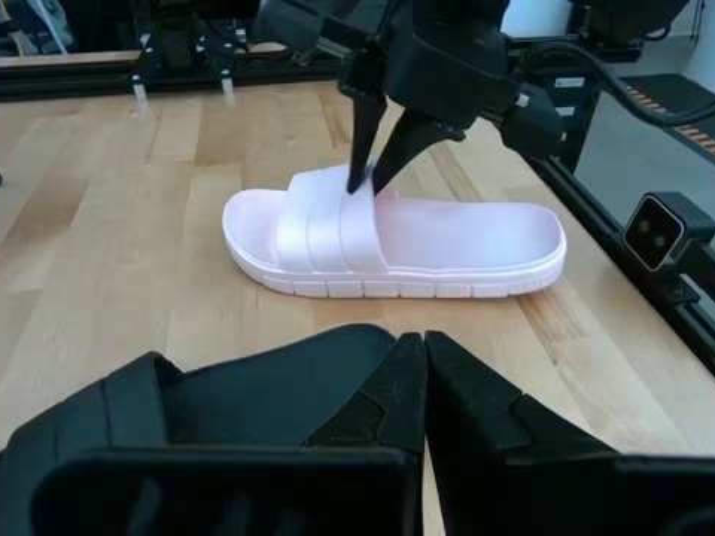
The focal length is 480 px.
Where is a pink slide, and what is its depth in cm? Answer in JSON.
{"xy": [395, 244], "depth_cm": 34.1}
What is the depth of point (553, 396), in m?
0.282
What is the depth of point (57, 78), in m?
0.631
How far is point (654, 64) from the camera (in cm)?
338.9
